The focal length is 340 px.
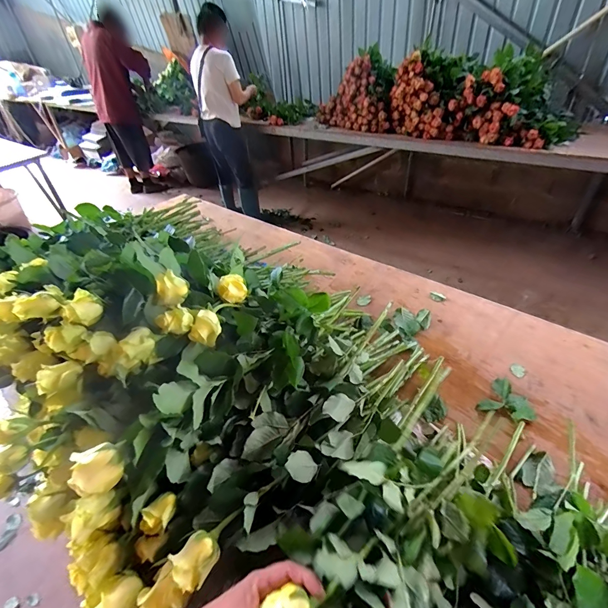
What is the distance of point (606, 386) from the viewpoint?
65.8cm

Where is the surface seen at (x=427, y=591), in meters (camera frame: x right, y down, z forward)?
(0.118, 0.275, 0.324)

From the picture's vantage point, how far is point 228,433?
0.461m

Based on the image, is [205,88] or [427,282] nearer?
[427,282]

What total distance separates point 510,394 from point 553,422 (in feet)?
0.257

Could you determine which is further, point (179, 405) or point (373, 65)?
point (373, 65)

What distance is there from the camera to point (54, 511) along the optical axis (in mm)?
388

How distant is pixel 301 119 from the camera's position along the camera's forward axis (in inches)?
97.52

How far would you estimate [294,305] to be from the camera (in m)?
0.574

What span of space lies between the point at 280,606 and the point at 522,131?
2164 millimetres

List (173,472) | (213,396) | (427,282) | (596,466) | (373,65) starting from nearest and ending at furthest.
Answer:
(173,472) → (213,396) → (596,466) → (427,282) → (373,65)

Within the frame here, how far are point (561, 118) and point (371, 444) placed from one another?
7.140ft

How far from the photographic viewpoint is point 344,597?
31.8 centimetres

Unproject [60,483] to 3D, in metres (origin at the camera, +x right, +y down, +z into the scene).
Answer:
(-0.294, 0.216, 0.409)

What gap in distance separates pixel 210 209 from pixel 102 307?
1.039m

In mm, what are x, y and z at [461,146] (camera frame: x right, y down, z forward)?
(884, -881, 1896)

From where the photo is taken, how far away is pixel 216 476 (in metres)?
0.410

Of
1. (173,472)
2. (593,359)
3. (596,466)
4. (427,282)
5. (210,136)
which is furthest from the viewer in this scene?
(210,136)

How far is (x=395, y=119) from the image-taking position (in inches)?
78.96

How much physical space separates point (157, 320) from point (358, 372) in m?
0.344

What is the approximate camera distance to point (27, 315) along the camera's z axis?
1.489 feet

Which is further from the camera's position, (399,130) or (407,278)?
(399,130)

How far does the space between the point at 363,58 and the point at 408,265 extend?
53.54 inches
